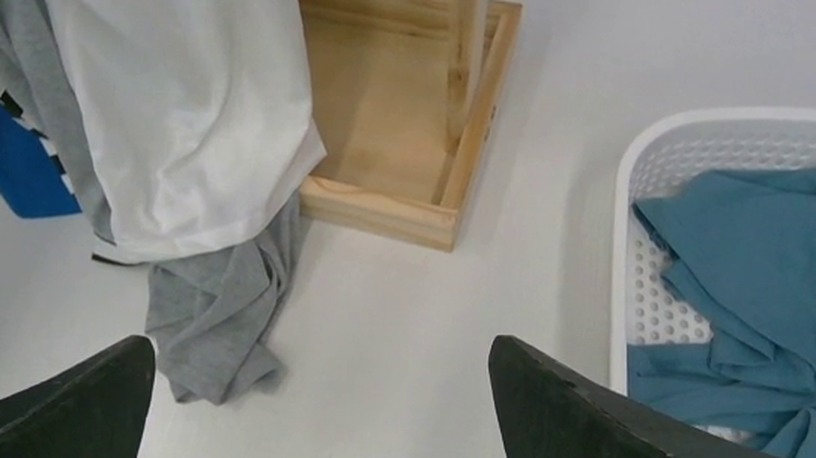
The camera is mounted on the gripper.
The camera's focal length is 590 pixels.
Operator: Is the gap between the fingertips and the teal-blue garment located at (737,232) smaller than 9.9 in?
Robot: No.
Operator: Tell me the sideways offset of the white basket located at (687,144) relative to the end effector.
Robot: Right by 27.6 cm.
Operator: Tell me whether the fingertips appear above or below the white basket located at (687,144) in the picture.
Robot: Below.
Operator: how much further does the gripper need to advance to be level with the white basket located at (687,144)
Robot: 27.9 cm.
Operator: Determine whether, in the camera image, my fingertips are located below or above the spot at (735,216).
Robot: Below.
